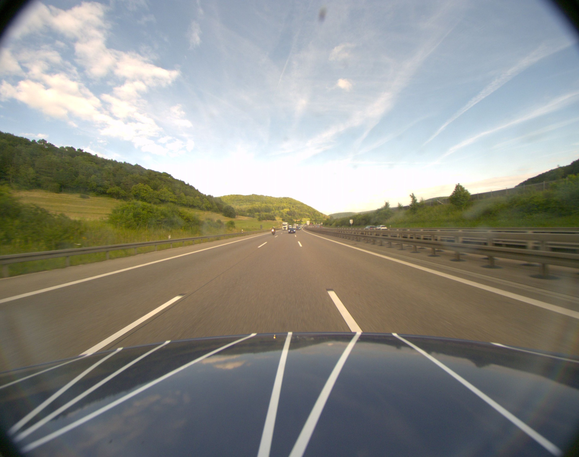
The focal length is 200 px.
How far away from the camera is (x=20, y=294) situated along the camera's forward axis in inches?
217

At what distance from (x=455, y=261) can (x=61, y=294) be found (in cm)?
1337

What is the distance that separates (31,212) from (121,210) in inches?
330

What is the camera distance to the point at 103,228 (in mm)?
18495

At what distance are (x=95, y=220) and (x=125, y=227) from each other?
2869 mm

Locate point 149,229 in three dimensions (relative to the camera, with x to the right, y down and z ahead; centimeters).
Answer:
(-1603, -10, 2307)

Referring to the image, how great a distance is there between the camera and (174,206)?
3228cm

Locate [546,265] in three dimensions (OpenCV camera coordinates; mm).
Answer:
(6063, 824, 4812)

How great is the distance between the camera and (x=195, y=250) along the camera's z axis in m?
15.5

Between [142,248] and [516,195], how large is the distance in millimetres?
52731

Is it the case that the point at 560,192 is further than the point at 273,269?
Yes

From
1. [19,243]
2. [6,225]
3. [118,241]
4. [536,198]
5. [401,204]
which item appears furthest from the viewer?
[401,204]

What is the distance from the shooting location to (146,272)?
8017 millimetres

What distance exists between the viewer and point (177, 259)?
37.7 feet

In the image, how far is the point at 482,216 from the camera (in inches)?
1458

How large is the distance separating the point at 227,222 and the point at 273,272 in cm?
5245

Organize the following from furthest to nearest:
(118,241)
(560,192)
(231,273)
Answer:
(560,192) > (118,241) > (231,273)

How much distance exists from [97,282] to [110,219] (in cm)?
1828

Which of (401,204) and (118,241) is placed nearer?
(118,241)

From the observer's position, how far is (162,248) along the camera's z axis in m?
16.6

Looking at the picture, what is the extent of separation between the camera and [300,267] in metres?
8.53

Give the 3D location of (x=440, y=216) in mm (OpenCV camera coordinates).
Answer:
(34441, -3351, 46861)

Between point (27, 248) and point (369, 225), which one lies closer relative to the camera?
point (27, 248)
